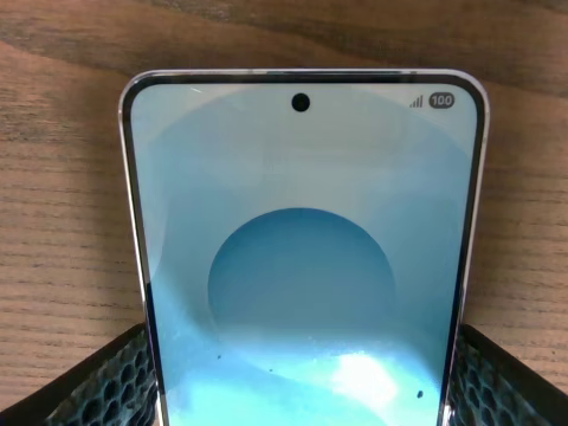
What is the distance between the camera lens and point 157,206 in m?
0.078

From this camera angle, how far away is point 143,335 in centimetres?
8.7

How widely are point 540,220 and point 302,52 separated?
6.4cm

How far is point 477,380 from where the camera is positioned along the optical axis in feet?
0.248

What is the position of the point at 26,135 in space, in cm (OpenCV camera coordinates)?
(-5.5, -1.7, 8.3)

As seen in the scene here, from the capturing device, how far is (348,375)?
8.7 centimetres

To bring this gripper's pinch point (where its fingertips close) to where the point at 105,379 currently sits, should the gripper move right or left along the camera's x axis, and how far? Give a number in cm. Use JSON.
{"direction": "left", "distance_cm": 3.4}

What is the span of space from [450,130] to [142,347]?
75mm

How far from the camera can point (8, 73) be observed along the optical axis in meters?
0.080

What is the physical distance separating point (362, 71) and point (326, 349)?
0.059m

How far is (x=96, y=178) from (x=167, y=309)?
0.107 ft

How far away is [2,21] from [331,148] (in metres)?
0.069

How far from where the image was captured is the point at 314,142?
7.2 cm

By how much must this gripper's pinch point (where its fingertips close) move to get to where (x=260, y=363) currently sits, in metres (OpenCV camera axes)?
(-0.008, 0.000, -0.008)

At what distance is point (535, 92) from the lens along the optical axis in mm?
76

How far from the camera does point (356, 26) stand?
2.92 inches

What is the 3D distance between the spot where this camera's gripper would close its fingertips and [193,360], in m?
0.024

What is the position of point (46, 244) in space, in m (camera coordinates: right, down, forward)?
(-0.055, 0.007, 0.091)

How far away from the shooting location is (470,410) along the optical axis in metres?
0.079

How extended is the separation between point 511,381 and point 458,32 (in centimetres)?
6.6

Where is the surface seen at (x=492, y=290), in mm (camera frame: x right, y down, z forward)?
(50, 19, 90)
